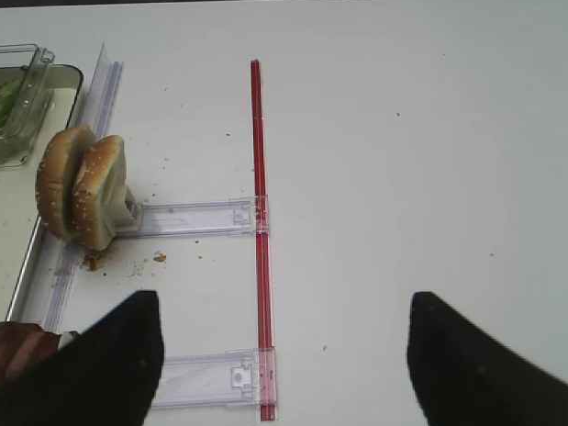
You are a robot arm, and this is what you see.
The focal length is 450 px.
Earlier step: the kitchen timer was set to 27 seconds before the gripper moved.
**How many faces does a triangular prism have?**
Five faces

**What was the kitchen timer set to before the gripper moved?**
The kitchen timer was set to 27 seconds.

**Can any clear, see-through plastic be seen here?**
Yes, there are clear plastic pieces.

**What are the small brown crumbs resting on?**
The white surface

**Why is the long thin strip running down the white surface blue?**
The long thin strip on the white surface is actually red, not blue.

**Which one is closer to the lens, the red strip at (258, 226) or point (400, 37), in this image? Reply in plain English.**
Of the red strip at (258, 226) and point (400, 37), the one in front from the camera's view is the red strip at (258, 226).

